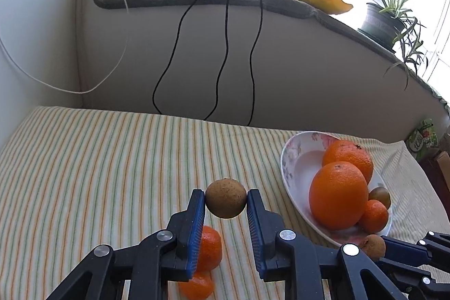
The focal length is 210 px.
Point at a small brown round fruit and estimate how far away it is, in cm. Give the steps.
Position in the image: (225, 195)
Opposite edges: (205, 198), (246, 198)
Apparent span = 246 − 205 = 41 px
True span ≈ 2.3 cm
Depth = focal length × true span ÷ apparent span = 210 × 2.3 ÷ 41 = 11.8 cm
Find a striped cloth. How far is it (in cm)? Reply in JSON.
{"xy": [77, 180], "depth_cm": 17.1}
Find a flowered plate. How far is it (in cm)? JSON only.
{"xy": [302, 152], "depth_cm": 25.7}
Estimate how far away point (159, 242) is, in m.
0.07
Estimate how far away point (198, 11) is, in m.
0.31
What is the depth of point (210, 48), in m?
0.36
